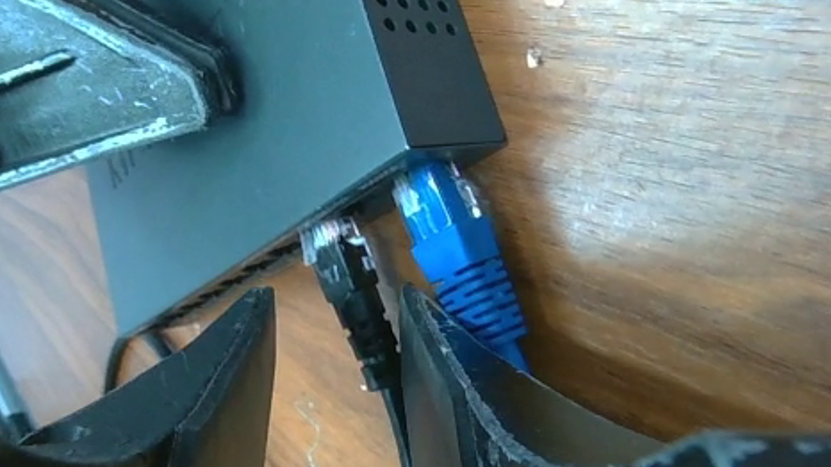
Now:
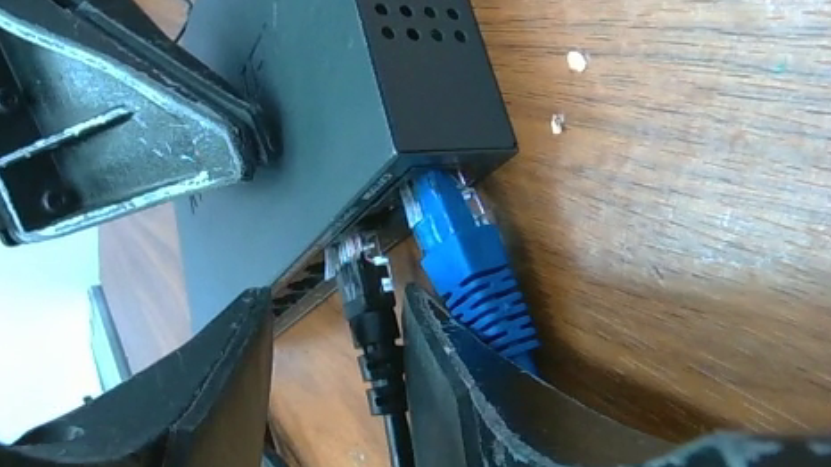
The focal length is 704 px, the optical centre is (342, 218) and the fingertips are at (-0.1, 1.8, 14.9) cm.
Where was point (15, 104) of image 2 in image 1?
out of view
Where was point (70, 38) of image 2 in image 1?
out of view
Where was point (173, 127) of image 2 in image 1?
[127, 71]
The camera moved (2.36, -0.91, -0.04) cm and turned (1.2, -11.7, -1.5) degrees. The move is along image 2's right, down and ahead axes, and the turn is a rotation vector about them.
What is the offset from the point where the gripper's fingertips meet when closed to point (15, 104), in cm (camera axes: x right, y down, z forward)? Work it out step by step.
In image 1: out of view, so can't triangulate
Depth ~ 18.9 cm
Right of the camera = (x - centre x) * depth / focal length = (15 - 342) * 18.9 / 704 = -8.8 cm
Down from the camera = (y - centre y) * depth / focal length = (104 - 218) * 18.9 / 704 = -3.1 cm
From the fingertips = (right, down, depth) - fingertips = (-8.8, -3.1, 18.9) - (-0.1, 1.8, 14.9) = (-8.7, -4.9, 4.0) cm
Between the fingers? no
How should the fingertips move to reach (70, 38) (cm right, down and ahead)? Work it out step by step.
In image 1: out of view, so can't triangulate
Depth ~ 16.5 cm
Right of the camera = (x - centre x) * depth / focal length = (70 - 342) * 16.5 / 704 = -6.4 cm
Down from the camera = (y - centre y) * depth / focal length = (38 - 218) * 16.5 / 704 = -4.2 cm
From the fingertips = (right, down, depth) - fingertips = (-6.4, -4.2, 16.5) - (-0.1, 1.8, 14.9) = (-6.3, -6.0, 1.6) cm
Between the fingers? no
